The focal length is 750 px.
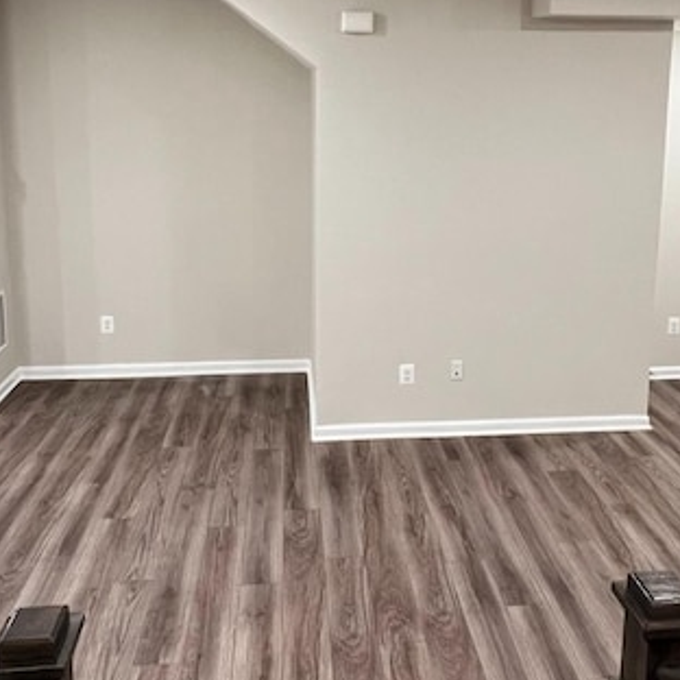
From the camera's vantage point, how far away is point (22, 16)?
470 centimetres

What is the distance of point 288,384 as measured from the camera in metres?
5.38

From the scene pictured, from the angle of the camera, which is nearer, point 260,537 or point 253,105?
point 260,537

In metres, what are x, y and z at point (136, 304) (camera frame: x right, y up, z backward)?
(-1.42, 0.28, -5.35)

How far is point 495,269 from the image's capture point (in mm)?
4314

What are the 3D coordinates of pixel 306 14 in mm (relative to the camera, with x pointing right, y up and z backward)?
(-181, 1740, -3794)

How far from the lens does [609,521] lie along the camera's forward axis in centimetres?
370

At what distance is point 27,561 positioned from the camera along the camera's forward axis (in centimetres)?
344

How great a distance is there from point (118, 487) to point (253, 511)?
29.7 inches

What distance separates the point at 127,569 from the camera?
3.37 meters

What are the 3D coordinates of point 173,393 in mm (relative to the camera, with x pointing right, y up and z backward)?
(-1117, -322, -5248)

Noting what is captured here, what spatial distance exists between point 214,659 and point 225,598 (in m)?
0.34

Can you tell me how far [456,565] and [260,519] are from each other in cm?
94

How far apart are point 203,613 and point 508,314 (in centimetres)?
230

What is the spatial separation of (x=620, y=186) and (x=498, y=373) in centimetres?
129

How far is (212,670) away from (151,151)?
11.0 feet

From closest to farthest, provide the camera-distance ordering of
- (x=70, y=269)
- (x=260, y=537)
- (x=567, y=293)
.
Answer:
(x=260, y=537), (x=567, y=293), (x=70, y=269)

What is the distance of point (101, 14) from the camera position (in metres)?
4.73

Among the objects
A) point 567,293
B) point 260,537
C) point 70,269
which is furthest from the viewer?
point 70,269

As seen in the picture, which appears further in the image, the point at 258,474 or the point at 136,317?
the point at 136,317

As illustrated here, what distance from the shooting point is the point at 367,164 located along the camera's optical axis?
4083 millimetres

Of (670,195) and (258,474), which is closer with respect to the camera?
(258,474)

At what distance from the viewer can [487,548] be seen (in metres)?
3.50
